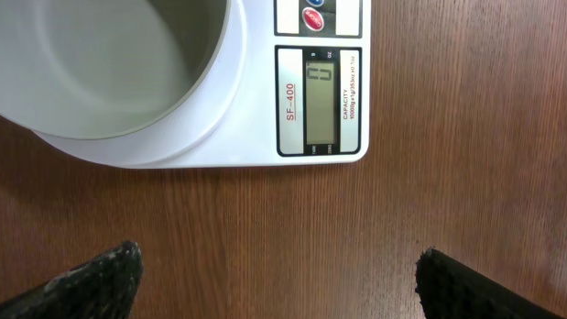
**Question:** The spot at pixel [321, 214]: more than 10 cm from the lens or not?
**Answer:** yes

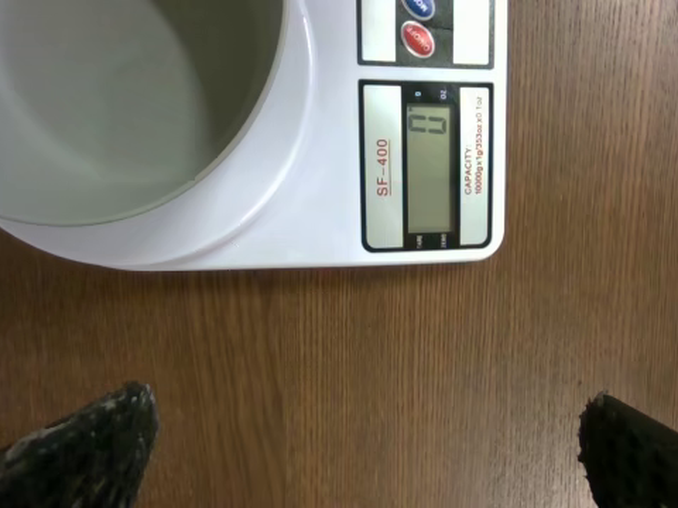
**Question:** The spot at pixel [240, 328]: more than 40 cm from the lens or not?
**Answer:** no

